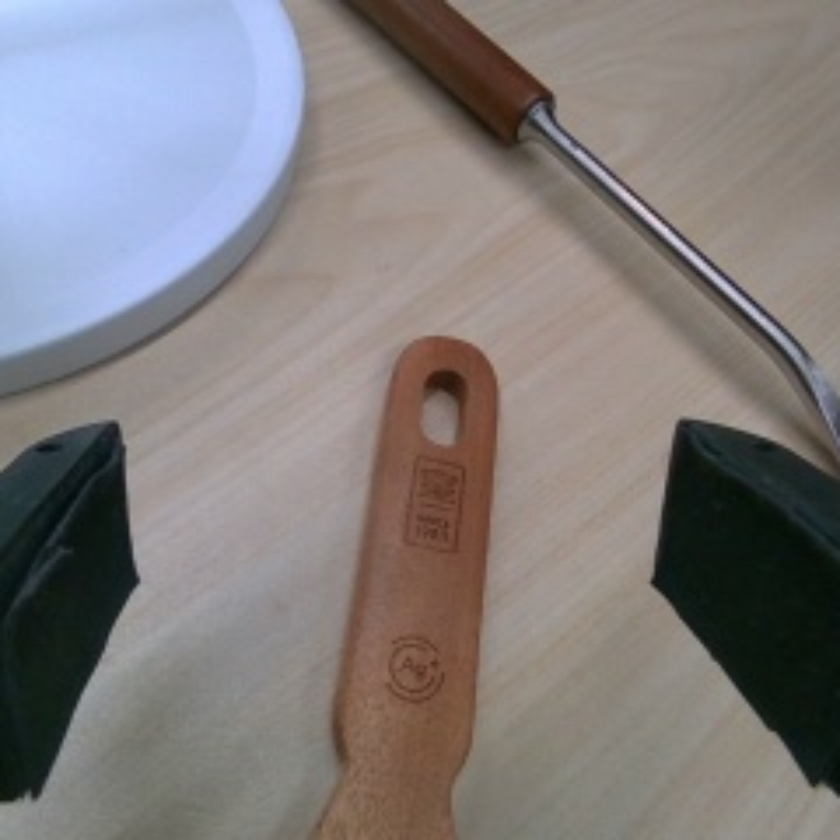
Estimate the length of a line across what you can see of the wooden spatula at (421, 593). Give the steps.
Physical size ≈ 2.5 cm
Opposite edges: (355, 583), (479, 603)
Apparent size = √((479 - 355)² + (603 - 583)²) = 126 px
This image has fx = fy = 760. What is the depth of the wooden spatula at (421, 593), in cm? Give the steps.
Distance from the camera = focal length · physical size / apparent size = 760 · 2.5 / 126 = 15.1 cm
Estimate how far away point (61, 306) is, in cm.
16.3
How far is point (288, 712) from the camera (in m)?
0.140
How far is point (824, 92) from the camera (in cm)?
27.1
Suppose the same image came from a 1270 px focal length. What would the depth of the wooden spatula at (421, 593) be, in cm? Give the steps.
Distance from the camera = focal length · physical size / apparent size = 1270 · 2.5 / 126 = 25.2 cm
